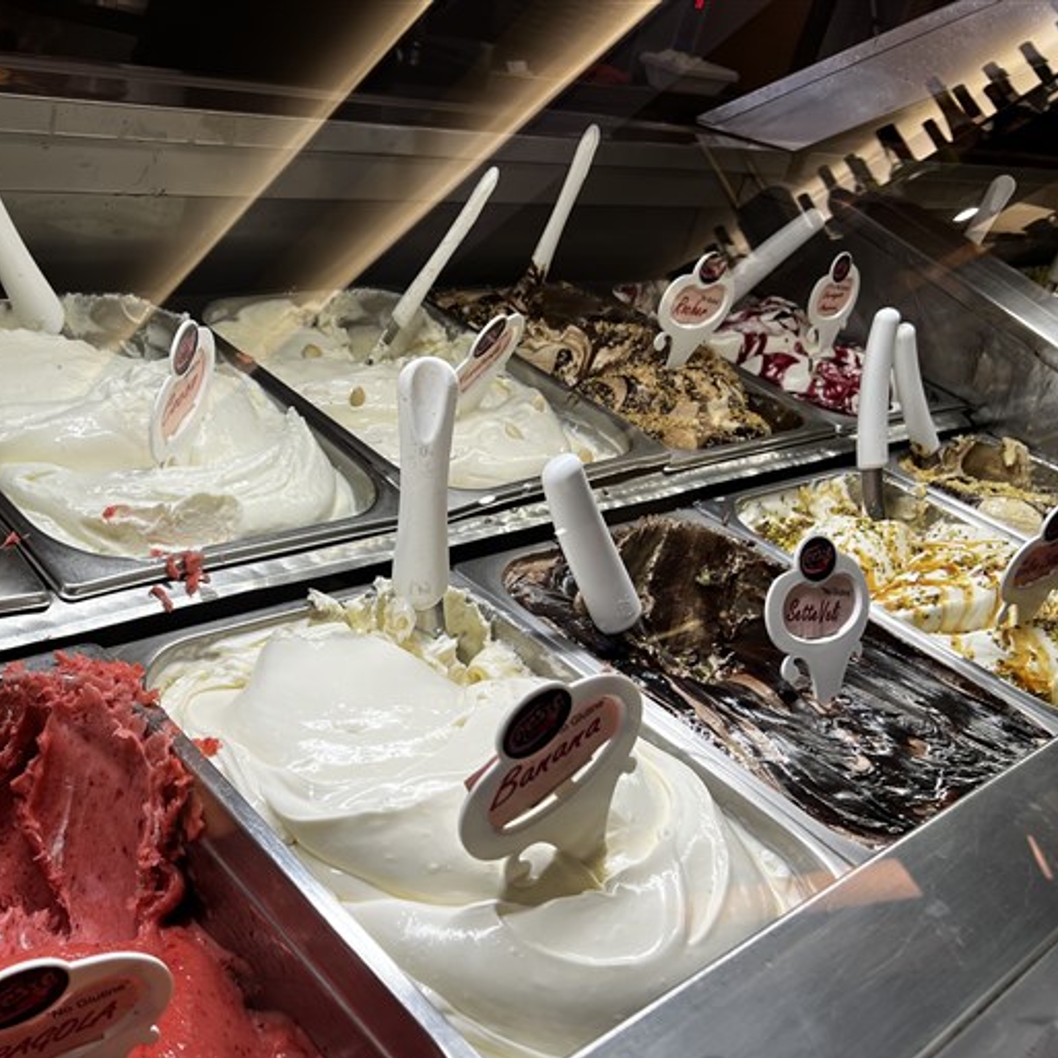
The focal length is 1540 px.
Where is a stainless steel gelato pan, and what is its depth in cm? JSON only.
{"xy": [403, 799], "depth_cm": 63.9}
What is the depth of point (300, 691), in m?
0.693
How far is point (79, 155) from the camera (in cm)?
91.8
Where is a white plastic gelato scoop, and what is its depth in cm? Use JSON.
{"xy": [423, 481], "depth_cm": 72.8}
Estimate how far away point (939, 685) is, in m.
0.852
